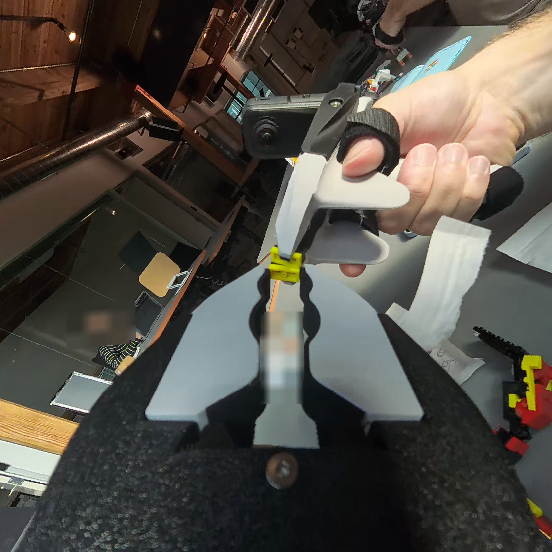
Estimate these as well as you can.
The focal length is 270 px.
distance from camera to the spot at pixel (36, 15)? Answer in feet. Answer: 10.3 feet
Please compare the spot at pixel (460, 30) and the spot at pixel (332, 62) and say which is nearer to the camera. Answer: the spot at pixel (460, 30)
Of the spot at pixel (21, 110) and the spot at pixel (19, 432), which sits deeper in the scene? Answer: the spot at pixel (21, 110)
So how far away from us is the spot at pixel (39, 360) in this picture? Answer in feet. Answer: 10.1 feet
How far does the spot at pixel (49, 190) lie from the point of view of this shot? Answer in feet. Answer: 13.8 feet
